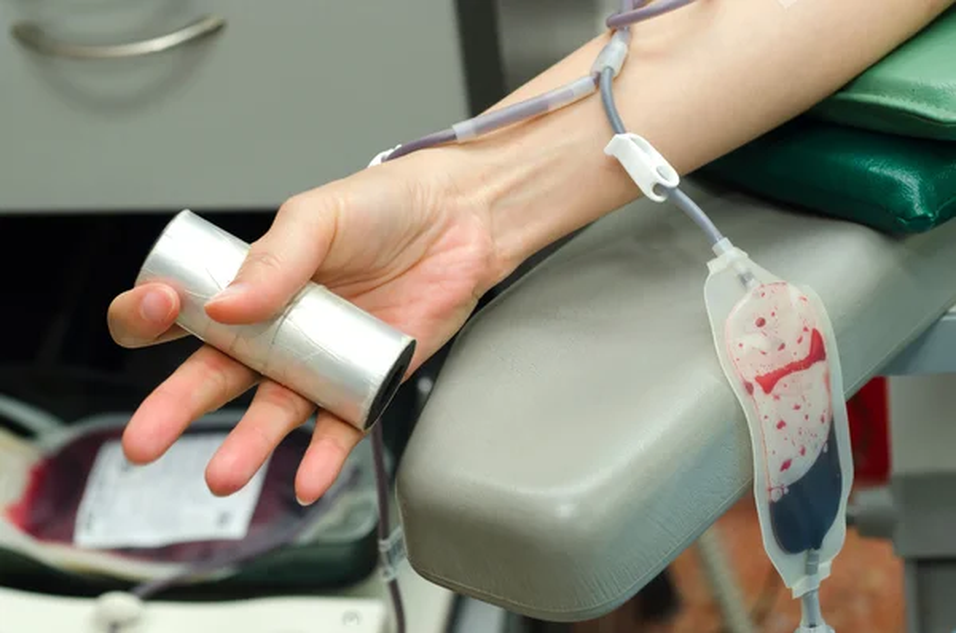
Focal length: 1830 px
est. distance the blood collection bag at (787, 410) to the metal handle at (115, 51)	56.1 centimeters.
the metal handle at (115, 51) depth beyond the blood collection bag at (787, 410)	40.1 centimeters.
camera-to-white tube clip at (644, 165) distance	76.1 centimeters.
the point at (430, 53) depth estimate	107.8 centimeters.
the point at (880, 268) vs the point at (204, 172) nearer	The point at (880, 268).
range to the point at (346, 405)	72.9 centimeters.
